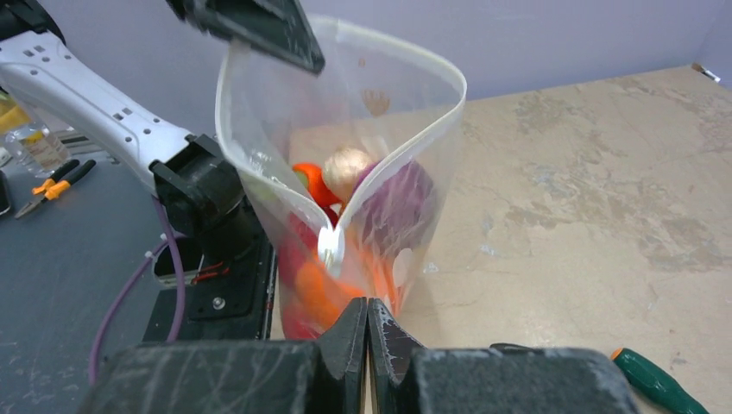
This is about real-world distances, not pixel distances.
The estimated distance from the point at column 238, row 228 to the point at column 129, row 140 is 14 cm.
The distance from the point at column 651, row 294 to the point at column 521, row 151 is 25 cm.
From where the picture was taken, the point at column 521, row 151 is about 54 cm away.
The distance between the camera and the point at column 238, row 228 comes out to 43 cm.
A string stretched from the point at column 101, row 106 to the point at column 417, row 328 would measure 38 cm.
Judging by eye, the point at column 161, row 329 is 40 cm from the camera.
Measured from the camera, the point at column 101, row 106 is 37 cm away.
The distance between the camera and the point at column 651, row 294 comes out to 36 cm.
